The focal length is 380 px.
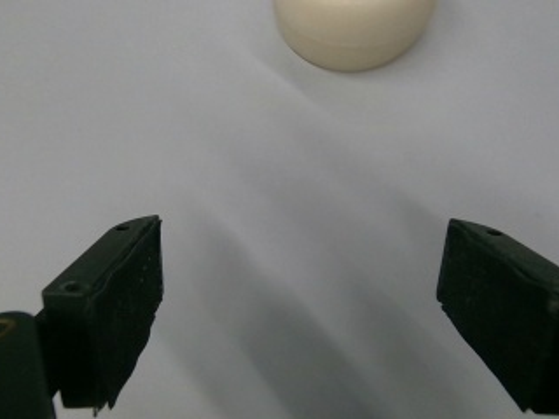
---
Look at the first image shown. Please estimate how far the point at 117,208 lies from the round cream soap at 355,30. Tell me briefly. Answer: Approximately 111 millimetres.
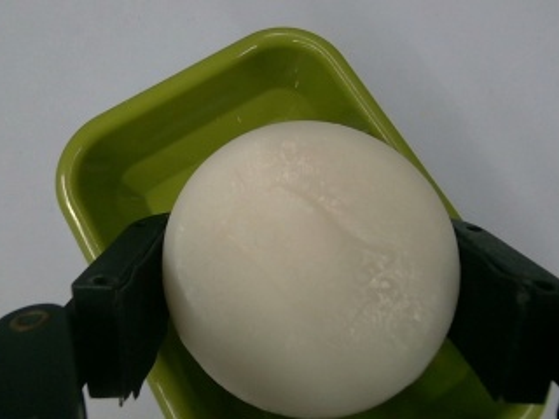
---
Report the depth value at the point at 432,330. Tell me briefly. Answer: Somewhere near 72 millimetres.
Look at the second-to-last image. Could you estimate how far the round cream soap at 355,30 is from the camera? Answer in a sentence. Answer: It's about 139 millimetres away.
